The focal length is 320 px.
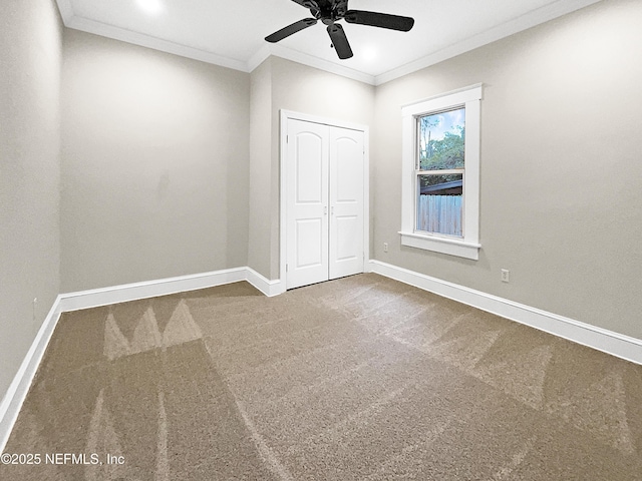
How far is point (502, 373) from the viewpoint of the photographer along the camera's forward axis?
2.22 metres

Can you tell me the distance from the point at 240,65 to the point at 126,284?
9.72 feet

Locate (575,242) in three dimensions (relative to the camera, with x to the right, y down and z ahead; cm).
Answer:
(215, 1, 273)

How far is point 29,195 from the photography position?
2.14m

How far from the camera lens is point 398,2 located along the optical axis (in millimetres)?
2789

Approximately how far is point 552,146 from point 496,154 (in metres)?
0.50

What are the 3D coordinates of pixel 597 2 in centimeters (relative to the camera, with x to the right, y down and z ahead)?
(217, -187, 254)

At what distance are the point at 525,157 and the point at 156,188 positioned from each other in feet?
12.5

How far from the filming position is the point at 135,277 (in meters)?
3.60

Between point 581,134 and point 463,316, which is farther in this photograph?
point 463,316

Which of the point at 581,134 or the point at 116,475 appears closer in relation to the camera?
the point at 116,475

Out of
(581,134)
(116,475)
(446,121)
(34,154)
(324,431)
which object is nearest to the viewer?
(116,475)

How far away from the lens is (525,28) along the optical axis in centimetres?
297

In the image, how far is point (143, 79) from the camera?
349 cm

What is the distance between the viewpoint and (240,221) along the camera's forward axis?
4.29 m

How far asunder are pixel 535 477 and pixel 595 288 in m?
1.89

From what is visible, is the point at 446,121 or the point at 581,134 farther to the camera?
the point at 446,121

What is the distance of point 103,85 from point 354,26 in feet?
8.52

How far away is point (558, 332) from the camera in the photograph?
282 centimetres

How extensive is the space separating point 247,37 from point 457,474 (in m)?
4.04

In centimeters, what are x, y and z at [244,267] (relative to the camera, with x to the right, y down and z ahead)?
(-104, 36, 438)

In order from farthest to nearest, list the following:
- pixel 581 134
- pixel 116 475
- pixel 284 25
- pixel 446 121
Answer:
pixel 446 121 → pixel 284 25 → pixel 581 134 → pixel 116 475

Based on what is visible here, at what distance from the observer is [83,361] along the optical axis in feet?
7.59
